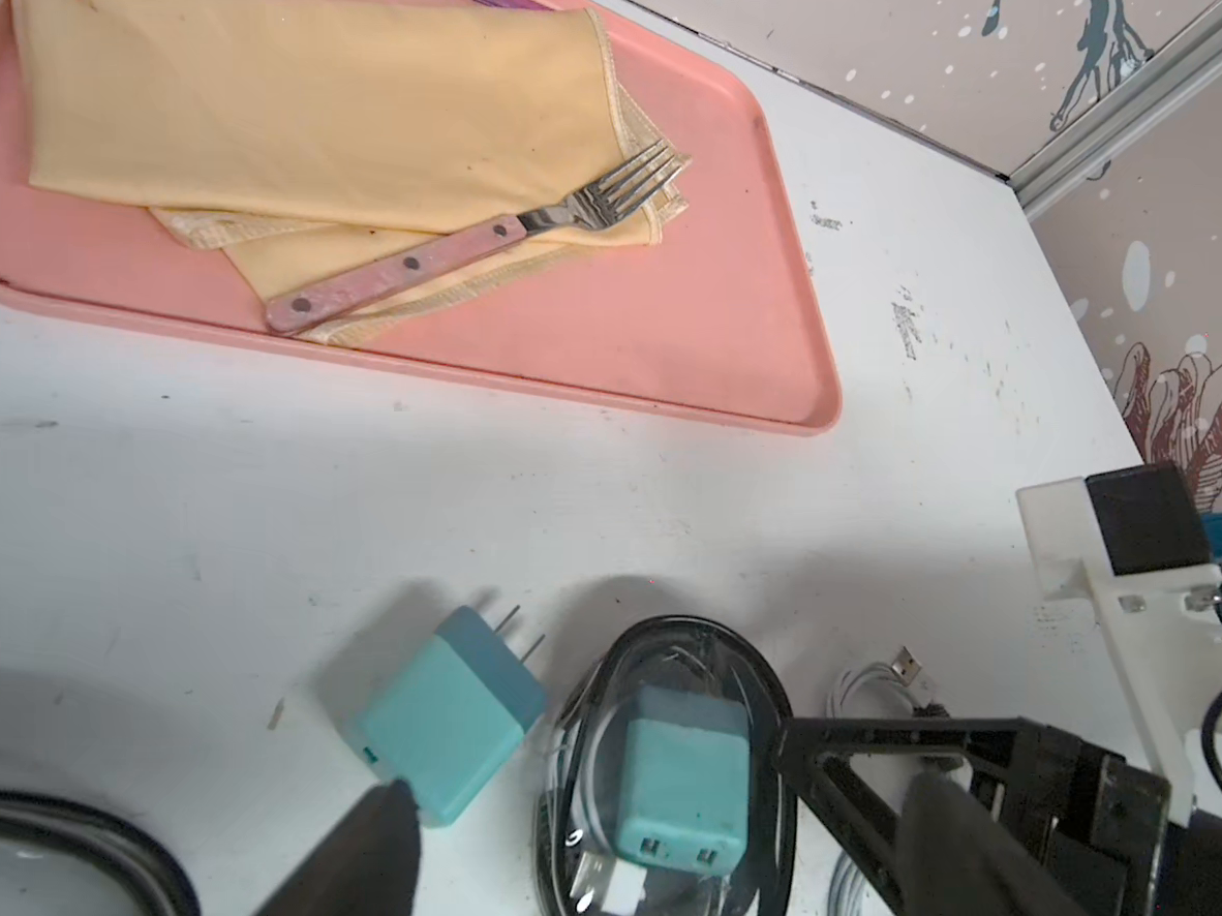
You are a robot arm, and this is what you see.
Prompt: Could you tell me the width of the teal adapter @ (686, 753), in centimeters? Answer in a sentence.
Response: The width across the teal adapter @ (686, 753) works out to 4.1 centimetres.

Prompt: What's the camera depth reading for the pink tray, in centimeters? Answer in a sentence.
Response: The distance from the camera to the pink tray comes out to 36.6 centimetres.

